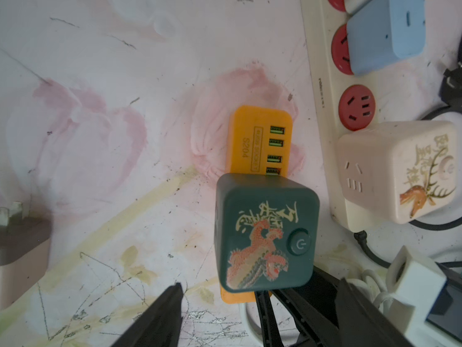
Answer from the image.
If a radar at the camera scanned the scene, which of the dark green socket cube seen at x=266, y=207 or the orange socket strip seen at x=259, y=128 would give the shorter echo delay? The dark green socket cube.
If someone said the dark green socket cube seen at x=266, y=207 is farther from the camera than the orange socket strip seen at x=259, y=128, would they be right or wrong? Wrong.
